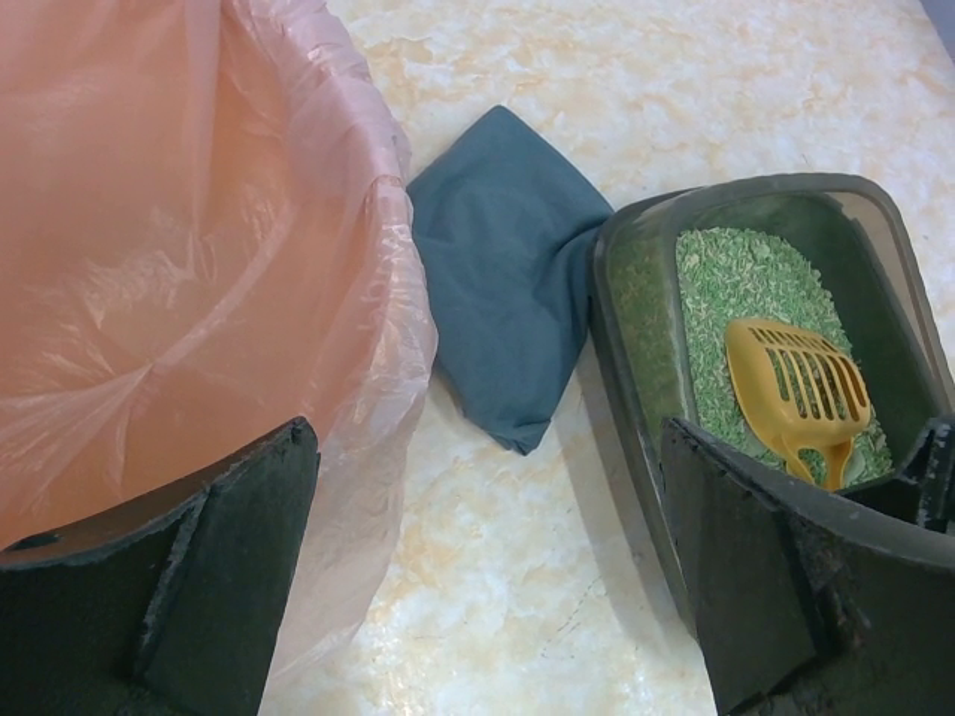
The yellow slotted scoop @ (800, 388) lies roughly 347 mm from the fingertips.
Along where the gripper points, the separation between its tips and the blue cloth @ (509, 220) is 285 mm.
